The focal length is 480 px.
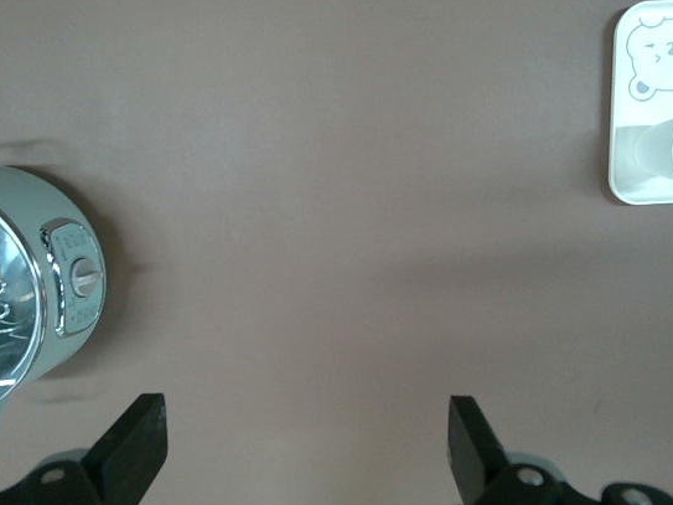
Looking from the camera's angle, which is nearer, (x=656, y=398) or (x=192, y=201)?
(x=192, y=201)

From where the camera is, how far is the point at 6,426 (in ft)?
2.032

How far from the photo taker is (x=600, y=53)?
0.529 m

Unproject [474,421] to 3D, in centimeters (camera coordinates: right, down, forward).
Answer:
(3.8, 4.6, 13.3)

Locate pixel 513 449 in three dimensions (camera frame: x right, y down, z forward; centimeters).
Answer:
(22.6, 25.1, 61.6)

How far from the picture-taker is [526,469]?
0.112m

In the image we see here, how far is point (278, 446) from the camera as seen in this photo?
0.619 metres

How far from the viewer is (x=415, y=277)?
22.72 inches

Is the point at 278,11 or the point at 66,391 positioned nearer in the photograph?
the point at 278,11

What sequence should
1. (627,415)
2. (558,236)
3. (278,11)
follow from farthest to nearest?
(627,415)
(558,236)
(278,11)

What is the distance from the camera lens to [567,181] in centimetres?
55.5

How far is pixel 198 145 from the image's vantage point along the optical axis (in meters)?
0.552

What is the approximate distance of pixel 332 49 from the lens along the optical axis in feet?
1.744

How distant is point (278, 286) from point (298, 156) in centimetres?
15.5

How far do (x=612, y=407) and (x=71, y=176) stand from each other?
28.34 inches

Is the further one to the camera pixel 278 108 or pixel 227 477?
pixel 227 477

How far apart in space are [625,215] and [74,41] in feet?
2.185

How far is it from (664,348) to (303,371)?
447 mm

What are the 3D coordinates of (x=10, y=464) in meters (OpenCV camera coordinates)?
(-0.425, 0.276, 0.629)

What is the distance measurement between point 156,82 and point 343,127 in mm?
219

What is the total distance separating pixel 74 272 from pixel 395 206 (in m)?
0.350

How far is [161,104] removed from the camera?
545 millimetres

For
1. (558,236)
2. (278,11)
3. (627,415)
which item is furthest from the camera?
(627,415)
